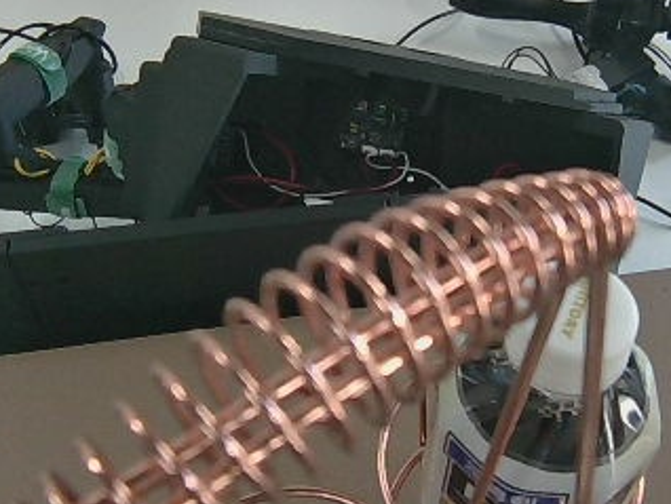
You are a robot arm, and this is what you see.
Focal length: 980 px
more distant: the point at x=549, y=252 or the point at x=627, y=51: the point at x=627, y=51
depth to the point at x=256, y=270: 500 millimetres
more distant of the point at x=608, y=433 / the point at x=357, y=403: the point at x=608, y=433
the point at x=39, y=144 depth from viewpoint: 676 millimetres
